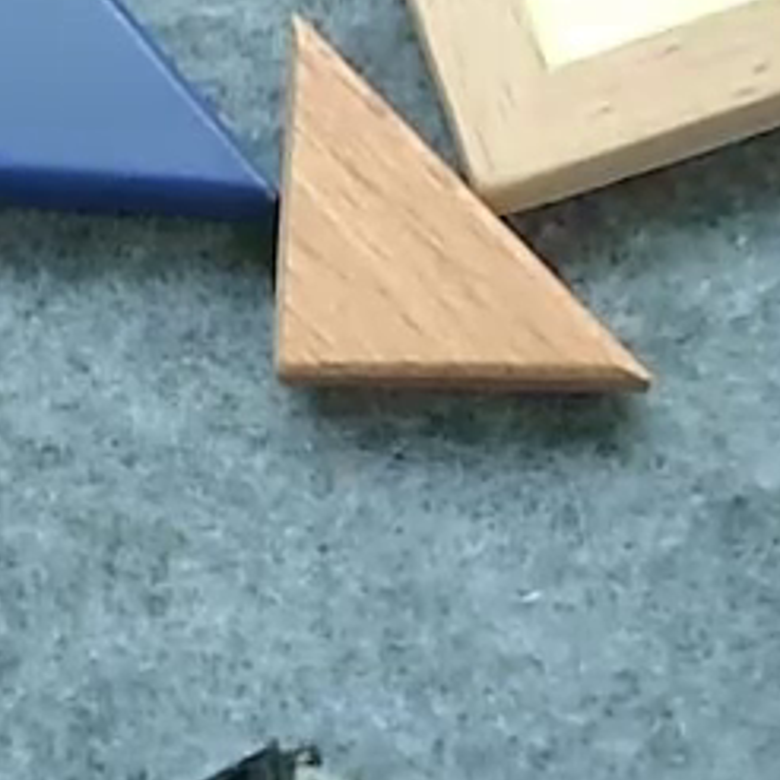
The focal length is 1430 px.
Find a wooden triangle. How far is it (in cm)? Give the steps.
Position in the image: (401, 264)
Endpoints: (289, 380), (474, 197)
Size in pixels = √((474 − 289)² + (380 − 197)²) = 260 px
True size ≈ 2.3 cm
Depth = focal length × true size / size in pixels = 1430 × 2.3 / 260 = 12.6 cm
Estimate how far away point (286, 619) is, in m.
0.14
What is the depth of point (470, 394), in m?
0.14
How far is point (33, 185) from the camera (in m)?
0.14
